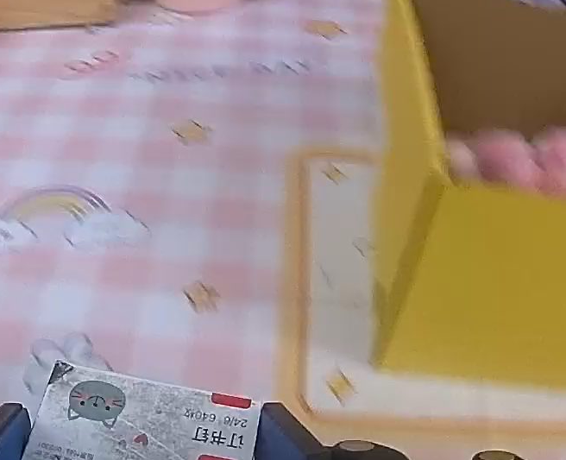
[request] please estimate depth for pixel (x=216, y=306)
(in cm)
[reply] Depth: 32.3cm.
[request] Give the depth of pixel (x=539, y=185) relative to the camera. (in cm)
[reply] Looks like 22.7cm.
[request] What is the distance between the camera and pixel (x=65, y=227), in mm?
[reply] 354mm from the camera.
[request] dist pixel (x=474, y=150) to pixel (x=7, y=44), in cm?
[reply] The distance is about 43.9cm.
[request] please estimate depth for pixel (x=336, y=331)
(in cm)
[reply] Depth: 31.9cm.
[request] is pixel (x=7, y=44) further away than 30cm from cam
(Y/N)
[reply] Y
